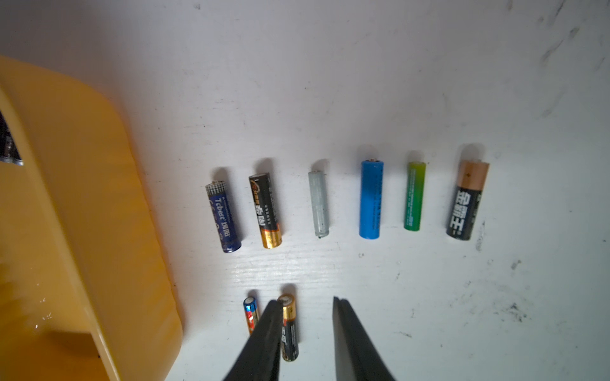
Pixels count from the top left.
Per the wrist feed, pointing the jaws at the black-and-copper battery at x=259, y=180 needs a move up.
To point right at the black-and-gold battery at x=289, y=345, I need to shift 1.3 cm to the left and 8.9 cm down.
Relative to the end effector, the black-and-copper battery at x=259, y=180 falls on the left.
The along-axis distance from the fingertips to the black-and-copper battery at x=259, y=180 works out to 6.4 cm.
Looking down the gripper's axis, the fingertips are behind the black-and-gold battery at x=289, y=345 by 3.6 cm.
